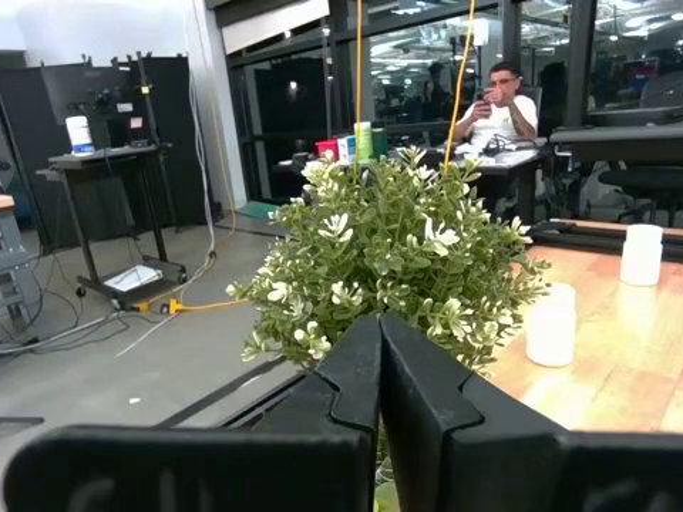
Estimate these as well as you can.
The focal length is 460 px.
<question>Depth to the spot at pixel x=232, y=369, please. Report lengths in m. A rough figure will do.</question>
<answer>The spot at pixel x=232, y=369 is at a depth of 2.2 m.</answer>
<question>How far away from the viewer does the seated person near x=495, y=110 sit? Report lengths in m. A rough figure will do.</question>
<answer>Relative to the camera, the seated person near x=495, y=110 sits at a depth of 3.0 m.</answer>
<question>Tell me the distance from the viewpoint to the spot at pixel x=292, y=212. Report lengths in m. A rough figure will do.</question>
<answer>The spot at pixel x=292, y=212 has a depth from the camera of 0.3 m.</answer>
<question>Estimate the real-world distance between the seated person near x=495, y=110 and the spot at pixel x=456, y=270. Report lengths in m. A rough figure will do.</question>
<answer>The distance from the seated person near x=495, y=110 to the spot at pixel x=456, y=270 is 3.0 m.</answer>
